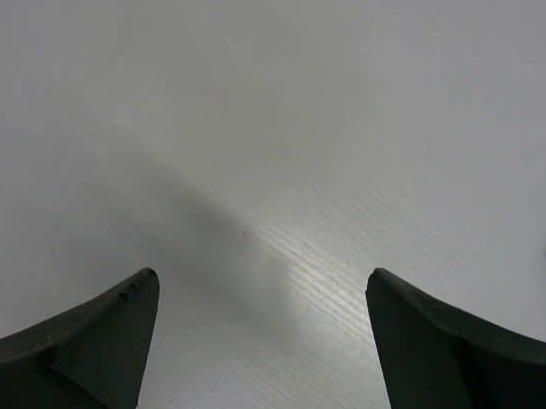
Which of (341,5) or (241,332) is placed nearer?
(241,332)

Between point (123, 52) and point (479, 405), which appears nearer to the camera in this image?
point (479, 405)

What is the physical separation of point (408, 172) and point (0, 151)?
0.30 m

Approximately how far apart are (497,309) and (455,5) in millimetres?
241

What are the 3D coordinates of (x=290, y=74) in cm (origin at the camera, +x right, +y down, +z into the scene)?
(1.3, -9.8, 30.3)

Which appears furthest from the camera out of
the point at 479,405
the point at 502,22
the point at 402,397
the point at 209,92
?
the point at 502,22

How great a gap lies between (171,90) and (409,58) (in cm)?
18.6

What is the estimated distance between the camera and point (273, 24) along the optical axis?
0.31m

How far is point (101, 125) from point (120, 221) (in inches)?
2.84

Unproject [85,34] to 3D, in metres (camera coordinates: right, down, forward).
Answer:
(-0.139, -0.126, 0.293)

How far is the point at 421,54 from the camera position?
1.030 feet

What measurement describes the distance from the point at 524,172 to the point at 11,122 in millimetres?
388

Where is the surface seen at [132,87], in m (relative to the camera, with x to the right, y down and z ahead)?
(-0.104, -0.086, 0.291)

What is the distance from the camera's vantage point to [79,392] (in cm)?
8.3

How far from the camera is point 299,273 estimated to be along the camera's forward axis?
0.29 m

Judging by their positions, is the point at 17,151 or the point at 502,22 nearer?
the point at 17,151

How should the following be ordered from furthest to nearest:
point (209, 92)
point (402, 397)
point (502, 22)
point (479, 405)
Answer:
point (502, 22) > point (209, 92) > point (402, 397) > point (479, 405)

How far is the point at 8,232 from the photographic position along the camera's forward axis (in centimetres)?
27.2

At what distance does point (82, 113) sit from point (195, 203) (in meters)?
0.11

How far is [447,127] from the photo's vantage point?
1.014ft

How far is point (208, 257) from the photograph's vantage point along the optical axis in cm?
28.2

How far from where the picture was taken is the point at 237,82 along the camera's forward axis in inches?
11.75

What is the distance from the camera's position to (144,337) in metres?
0.13
